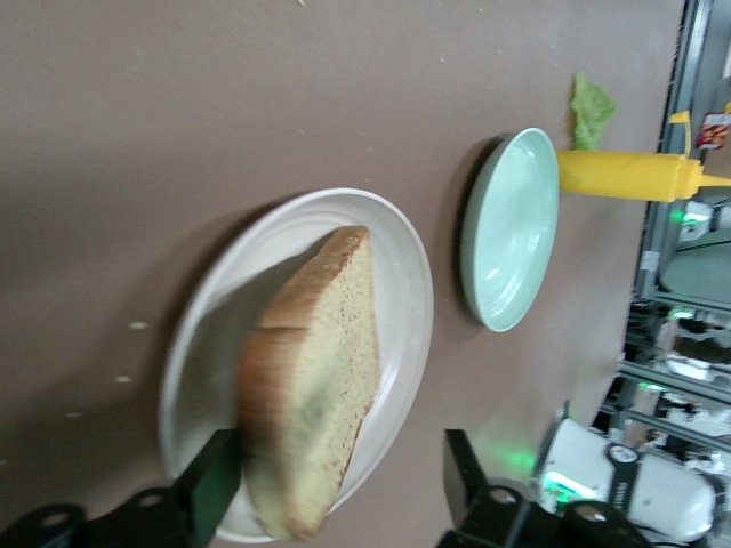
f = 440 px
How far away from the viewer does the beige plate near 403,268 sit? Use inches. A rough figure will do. Roughly 12 in.
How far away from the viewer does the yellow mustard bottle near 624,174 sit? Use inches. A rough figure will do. Roughly 19 in.
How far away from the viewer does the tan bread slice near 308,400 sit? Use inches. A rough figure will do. Roughly 7 in.
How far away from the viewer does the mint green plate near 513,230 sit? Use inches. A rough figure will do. Roughly 19 in.
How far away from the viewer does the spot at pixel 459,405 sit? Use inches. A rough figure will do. Roughly 19 in.
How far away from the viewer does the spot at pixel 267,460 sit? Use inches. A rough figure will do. Roughly 7 in.
